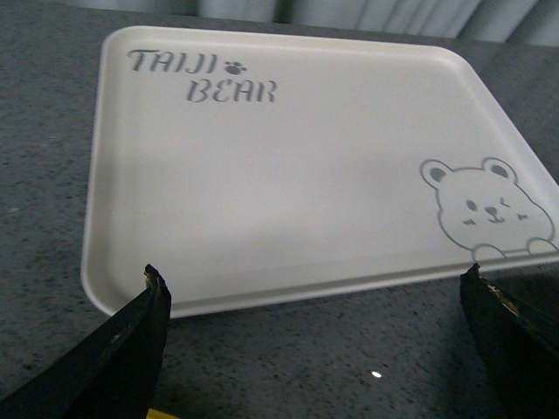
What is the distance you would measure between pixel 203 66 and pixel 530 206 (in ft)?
1.069

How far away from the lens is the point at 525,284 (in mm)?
262

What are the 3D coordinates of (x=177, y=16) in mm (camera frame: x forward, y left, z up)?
(348, 102, 200)

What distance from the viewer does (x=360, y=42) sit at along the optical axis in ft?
1.269

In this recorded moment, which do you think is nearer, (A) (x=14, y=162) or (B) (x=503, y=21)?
(A) (x=14, y=162)

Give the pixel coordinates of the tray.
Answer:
[288, 175]

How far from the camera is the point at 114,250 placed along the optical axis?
0.680 feet

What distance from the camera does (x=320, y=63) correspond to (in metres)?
0.368

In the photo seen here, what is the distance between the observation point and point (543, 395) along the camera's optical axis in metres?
0.072

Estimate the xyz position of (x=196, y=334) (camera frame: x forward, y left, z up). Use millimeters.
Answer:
(192, 46, -66)

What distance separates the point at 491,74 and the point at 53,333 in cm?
52.8

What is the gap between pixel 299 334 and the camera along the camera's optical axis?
0.205m

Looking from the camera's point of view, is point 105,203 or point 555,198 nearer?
point 105,203

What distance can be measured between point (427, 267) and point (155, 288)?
0.212 m

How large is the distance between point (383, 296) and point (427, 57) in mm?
323

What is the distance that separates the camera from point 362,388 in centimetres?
19.6

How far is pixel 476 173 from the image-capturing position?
1.065 ft

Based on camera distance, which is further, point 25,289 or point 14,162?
point 14,162
